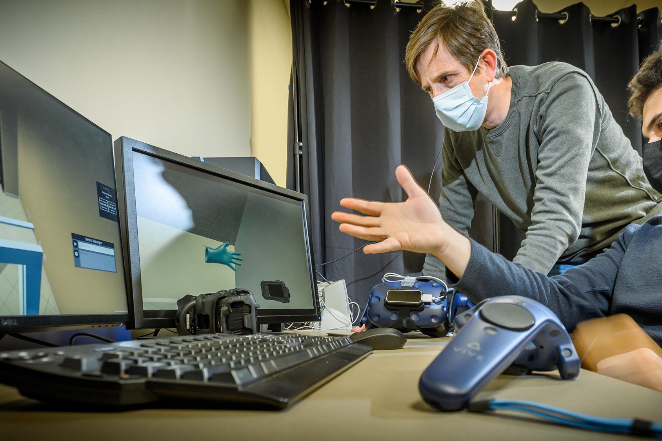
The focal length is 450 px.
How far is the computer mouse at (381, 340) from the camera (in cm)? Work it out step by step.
Endpoints: (350, 338), (406, 338)
Real size ~ 9.3 cm
Size in pixels = 406 - 350 = 56 px
Distance = focal length * real size / size in pixels = 450 * 9.3 / 56 = 74.7 cm
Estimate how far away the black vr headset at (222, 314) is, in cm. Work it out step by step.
Endpoints: (176, 311), (256, 311)
Real size ~ 13.2 cm
Size in pixels = 256 - 176 = 80 px
Distance = focal length * real size / size in pixels = 450 * 13.2 / 80 = 74.2 cm
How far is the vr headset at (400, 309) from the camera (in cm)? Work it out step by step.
Endpoints: (367, 299), (451, 309)
Real size ~ 21.1 cm
Size in pixels = sqrt((451 - 367)**2 + (309 - 299)**2) = 85 px
Distance = focal length * real size / size in pixels = 450 * 21.1 / 85 = 111.7 cm
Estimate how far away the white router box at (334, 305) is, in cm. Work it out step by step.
Endpoints: (333, 281), (335, 330)
Real size ~ 16.8 cm
Size in pixels = sqrt((335 - 333)**2 + (330 - 281)**2) = 49 px
Distance = focal length * real size / size in pixels = 450 * 16.8 / 49 = 154.3 cm
